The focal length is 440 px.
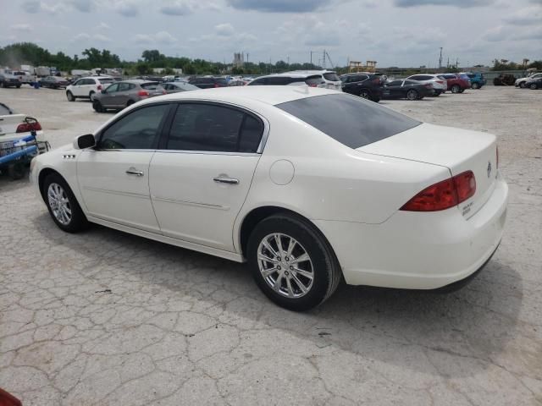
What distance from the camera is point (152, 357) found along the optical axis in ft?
9.18

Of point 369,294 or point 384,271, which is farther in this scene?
point 369,294

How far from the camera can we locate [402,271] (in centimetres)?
270

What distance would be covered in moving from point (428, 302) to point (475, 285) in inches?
20.0

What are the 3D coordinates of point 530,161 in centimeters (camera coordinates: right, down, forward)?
(471, -76, 798)

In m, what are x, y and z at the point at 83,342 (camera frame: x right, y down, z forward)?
(-1.27, 0.94, 2.98)

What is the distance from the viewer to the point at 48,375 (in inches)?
105

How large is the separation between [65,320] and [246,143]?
6.16 ft

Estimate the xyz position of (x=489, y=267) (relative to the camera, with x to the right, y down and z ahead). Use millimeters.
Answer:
(1914, 567, 3848)

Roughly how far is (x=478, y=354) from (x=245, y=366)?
1440 mm

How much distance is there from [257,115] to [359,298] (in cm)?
163

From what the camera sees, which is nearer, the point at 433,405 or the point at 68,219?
the point at 433,405

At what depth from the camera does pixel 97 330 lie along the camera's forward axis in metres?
3.11

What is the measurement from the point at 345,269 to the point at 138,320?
1.55 m

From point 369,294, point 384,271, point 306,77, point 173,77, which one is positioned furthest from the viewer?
point 173,77

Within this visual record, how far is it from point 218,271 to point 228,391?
63.1 inches

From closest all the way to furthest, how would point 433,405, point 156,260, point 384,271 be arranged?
point 433,405
point 384,271
point 156,260

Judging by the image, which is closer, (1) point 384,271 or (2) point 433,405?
(2) point 433,405

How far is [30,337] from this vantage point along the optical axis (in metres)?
3.07

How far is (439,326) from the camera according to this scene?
9.93ft

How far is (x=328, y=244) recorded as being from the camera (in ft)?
9.62

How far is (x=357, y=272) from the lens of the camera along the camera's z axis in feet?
9.36

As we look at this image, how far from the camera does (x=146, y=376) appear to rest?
2.62 meters
